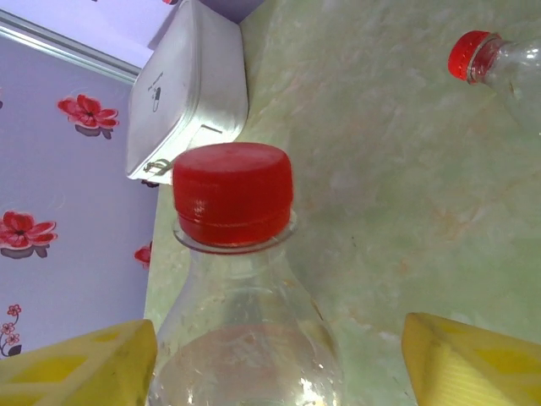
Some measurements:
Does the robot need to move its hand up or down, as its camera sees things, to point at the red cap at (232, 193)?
The gripper should go up.
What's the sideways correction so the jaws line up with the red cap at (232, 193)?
For the red cap at (232, 193): 1.0 cm left.
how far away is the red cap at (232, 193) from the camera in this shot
It's roughly 7.1 cm from the lens.
